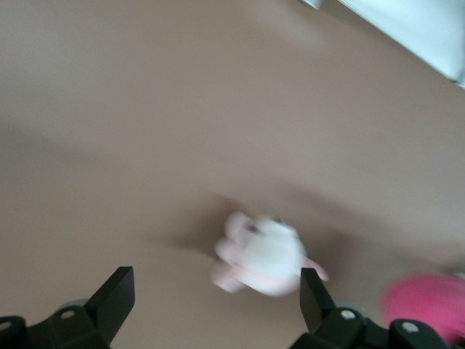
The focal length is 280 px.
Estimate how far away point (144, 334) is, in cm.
53.8
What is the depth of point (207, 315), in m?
0.566
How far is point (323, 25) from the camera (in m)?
0.510
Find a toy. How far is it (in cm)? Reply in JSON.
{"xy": [262, 254], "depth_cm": 39.8}
